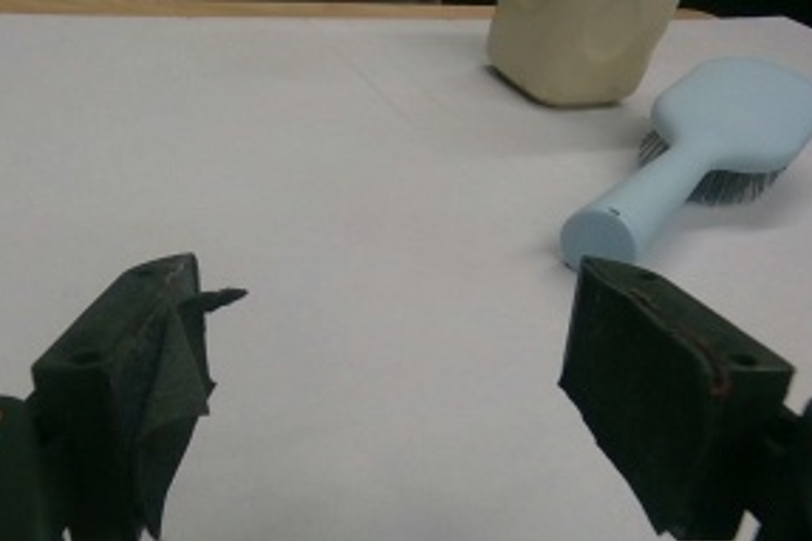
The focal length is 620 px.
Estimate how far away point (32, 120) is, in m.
0.274
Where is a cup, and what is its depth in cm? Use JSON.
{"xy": [575, 49], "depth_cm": 33.9}
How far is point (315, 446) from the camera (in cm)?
17.0
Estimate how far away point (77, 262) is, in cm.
21.0
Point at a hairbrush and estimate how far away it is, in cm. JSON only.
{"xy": [703, 154], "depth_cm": 27.7}
